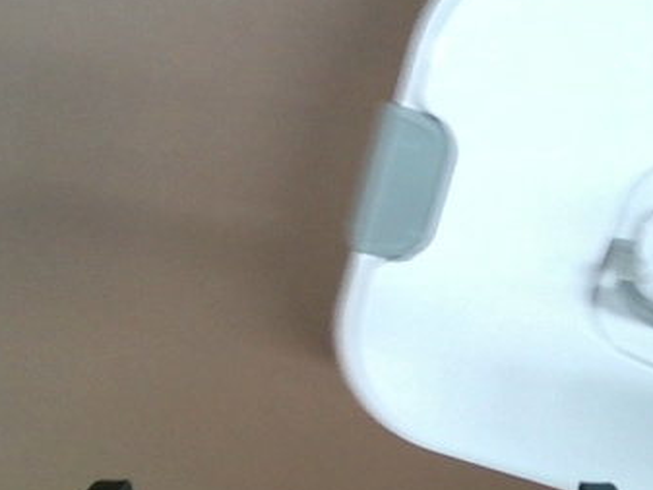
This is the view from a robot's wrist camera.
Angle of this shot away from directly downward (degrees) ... 17
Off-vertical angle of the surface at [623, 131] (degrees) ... 86
